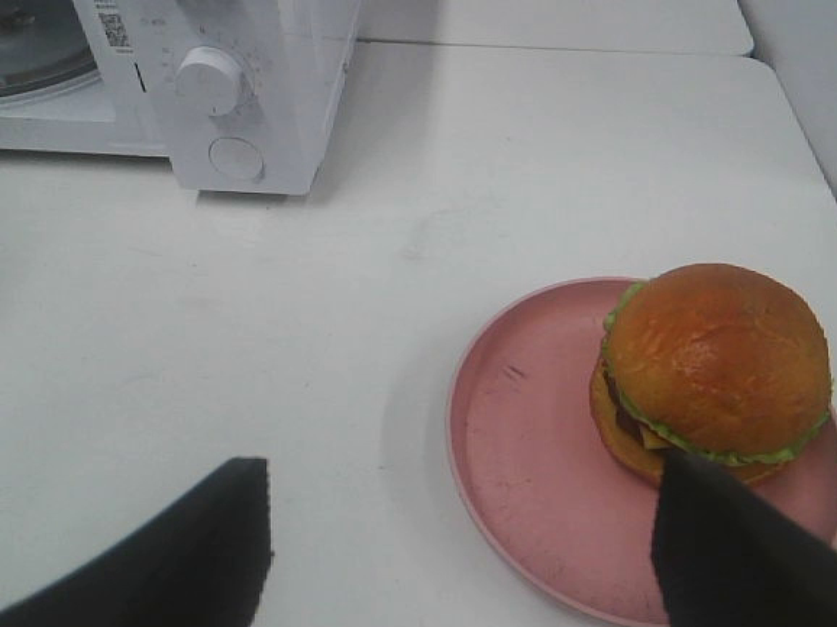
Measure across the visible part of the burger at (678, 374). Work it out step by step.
Actual size ≈ 11.9 cm
Endpoints: (591, 376), (830, 372)
Size in the image = √((830 − 591)² + (376 − 372)²) = 239 px
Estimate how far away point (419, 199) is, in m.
0.545
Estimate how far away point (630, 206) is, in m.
0.545
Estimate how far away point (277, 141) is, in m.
0.484
